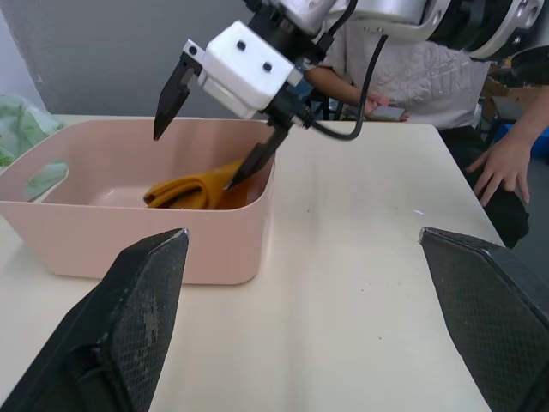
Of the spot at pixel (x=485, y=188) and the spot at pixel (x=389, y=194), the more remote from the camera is the spot at pixel (x=485, y=188).
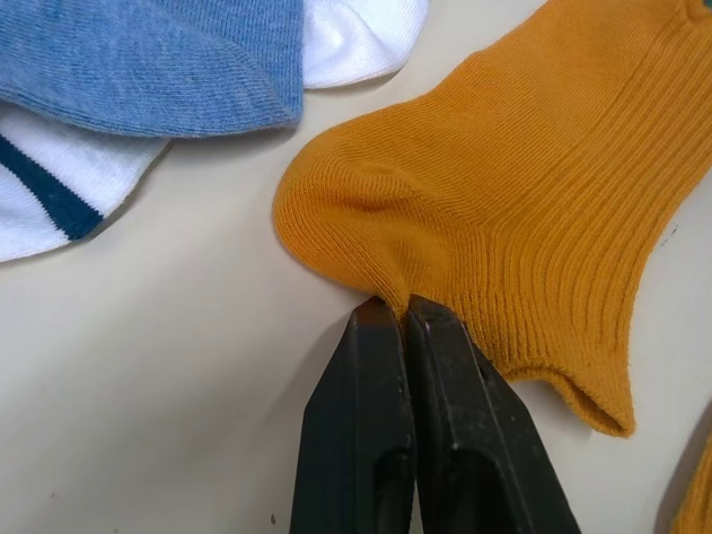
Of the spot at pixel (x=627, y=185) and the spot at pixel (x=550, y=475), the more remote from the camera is the spot at pixel (x=627, y=185).
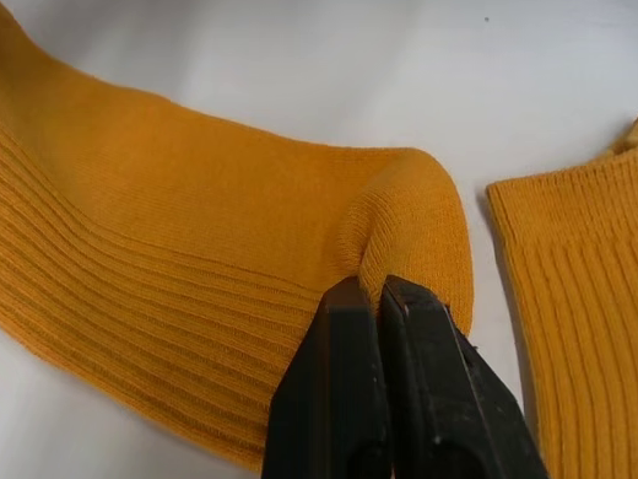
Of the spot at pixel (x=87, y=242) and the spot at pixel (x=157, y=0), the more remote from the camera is the spot at pixel (x=157, y=0).
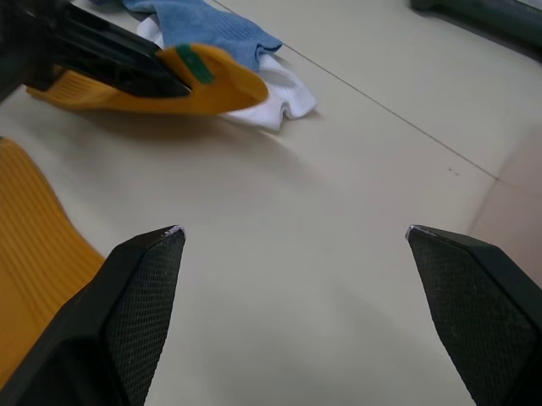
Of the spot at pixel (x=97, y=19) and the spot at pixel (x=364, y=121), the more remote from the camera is the spot at pixel (x=364, y=121).
